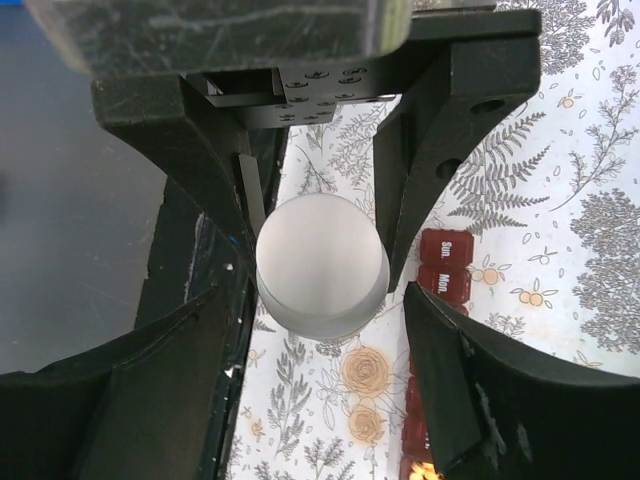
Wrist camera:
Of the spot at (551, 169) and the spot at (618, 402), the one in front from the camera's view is the spot at (618, 402).
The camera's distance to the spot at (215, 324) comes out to 5.2 inches.
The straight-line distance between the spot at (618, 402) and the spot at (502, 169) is 12.3 inches.
